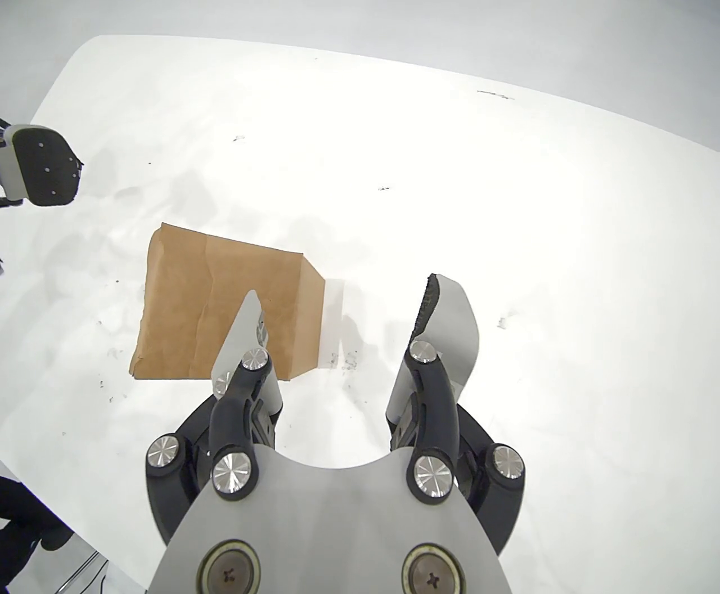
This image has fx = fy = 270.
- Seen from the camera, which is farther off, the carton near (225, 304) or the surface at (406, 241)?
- the surface at (406, 241)
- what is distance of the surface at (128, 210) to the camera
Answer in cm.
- 31.0 centimetres
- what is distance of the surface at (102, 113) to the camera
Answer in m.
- 0.351 metres
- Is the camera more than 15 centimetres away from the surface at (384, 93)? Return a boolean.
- true
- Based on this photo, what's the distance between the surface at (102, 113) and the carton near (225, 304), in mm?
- 397 millimetres
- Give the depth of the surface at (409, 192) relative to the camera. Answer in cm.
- 25.4 centimetres
